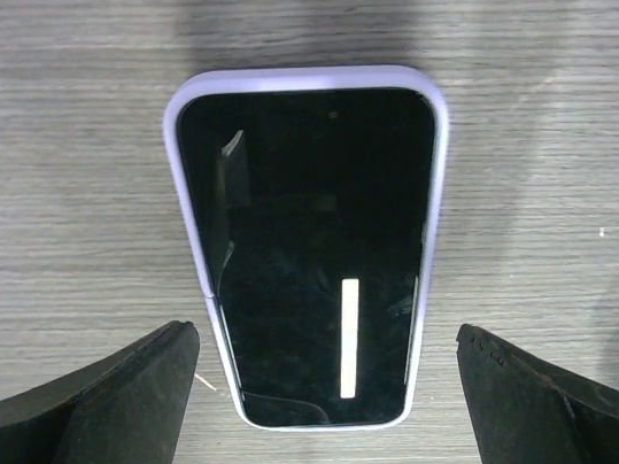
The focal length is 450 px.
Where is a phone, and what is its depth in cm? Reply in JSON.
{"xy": [308, 170], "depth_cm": 12.6}
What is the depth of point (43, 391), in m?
0.087
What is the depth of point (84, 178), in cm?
13.7
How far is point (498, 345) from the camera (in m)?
0.118
